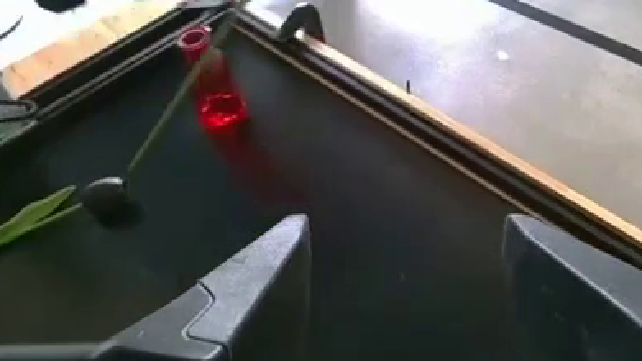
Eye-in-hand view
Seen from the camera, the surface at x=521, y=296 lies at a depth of 0.10 m.
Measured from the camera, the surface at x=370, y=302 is 0.47 m away.
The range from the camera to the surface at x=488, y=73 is 1.84 m.
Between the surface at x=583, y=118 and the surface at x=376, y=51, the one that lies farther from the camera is the surface at x=376, y=51.
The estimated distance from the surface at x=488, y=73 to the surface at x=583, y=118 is 0.37 m.
